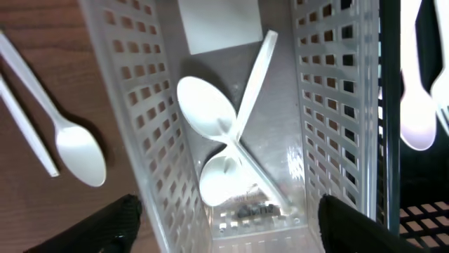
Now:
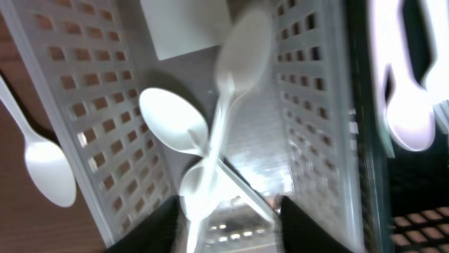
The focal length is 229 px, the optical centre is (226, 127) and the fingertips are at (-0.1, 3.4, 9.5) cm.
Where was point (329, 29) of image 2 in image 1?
[364, 37]
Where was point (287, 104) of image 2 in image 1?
[307, 100]
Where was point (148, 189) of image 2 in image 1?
[178, 173]
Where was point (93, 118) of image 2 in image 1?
[142, 106]
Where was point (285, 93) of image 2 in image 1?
[306, 91]
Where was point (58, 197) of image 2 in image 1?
[90, 178]
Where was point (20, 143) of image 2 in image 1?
[50, 127]
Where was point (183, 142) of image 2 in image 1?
[212, 129]
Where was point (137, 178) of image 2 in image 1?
[170, 163]
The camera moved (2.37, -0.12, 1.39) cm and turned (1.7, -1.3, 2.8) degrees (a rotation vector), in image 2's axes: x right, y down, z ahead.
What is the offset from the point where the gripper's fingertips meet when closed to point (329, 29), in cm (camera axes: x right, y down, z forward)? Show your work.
In image 1: (364, 37)
Lens distortion: small
Without the rotation = (364, 37) rotated by (-1.7, 1.3, -2.8) degrees = (365, 37)
Disparity in x = 365 - 329 = 36 px
Pixels from centre = 365 - 226 = 139 px
Depth = (focal length * move right - pixels from centre * move ahead) / disparity = (229 * 2.37 - 139 * 1.39) / 36 = (542.73 - 193.21) / 36 = 349.52 / 36 = 9.7 cm
Right of the camera = (x - centre x) * depth / focal length = (329 - 226) * 9.7 / 229 = 4.4 cm
Down from the camera = (y - centre y) * depth / focal length = (29 - 127) * 9.7 / 229 = -4.2 cm
From the fingertips = (right, down, depth) - fingertips = (4.4, -4.2, 9.7) - (-0.1, 3.4, 9.5) = (4.5, -7.6, 0.2) cm
Between the fingers? no
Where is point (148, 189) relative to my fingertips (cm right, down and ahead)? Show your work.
In image 1: (178, 173)
Lens distortion: small
Without the rotation = (178, 173) rotated by (-1.7, 1.3, -2.8) degrees = (186, 182)
Disparity in x = 186 - 148 = 38 px
Pixels from centre = 186 - 226 = -40 px
Depth = (focal length * move right - pixels from centre * move ahead) / disparity = (229 * 2.37 - (-40) * 1.39) / 38 = (542.73 - (-55.6)) / 38 = 598.33 / 38 = 15.7 cm
Right of the camera = (x - centre x) * depth / focal length = (148 - 226) * 15.7 / 229 = -5.3 cm
Down from the camera = (y - centre y) * depth / focal length = (189 - 127) * 15.7 / 229 = 4.3 cm
From the fingertips = (right, down, depth) - fingertips = (-5.3, 4.3, 15.7) - (-0.1, 3.4, 9.5) = (-5.2, 0.9, 6.2) cm
Between the fingers? no
